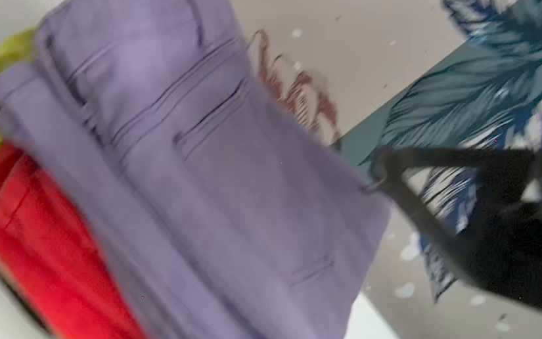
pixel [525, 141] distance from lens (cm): 53.4
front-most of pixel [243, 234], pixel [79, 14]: pixel [79, 14]
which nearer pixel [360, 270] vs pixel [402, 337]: pixel [360, 270]
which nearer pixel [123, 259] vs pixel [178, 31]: pixel [123, 259]
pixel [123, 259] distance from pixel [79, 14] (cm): 11.8
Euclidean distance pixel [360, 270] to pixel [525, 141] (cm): 26.4
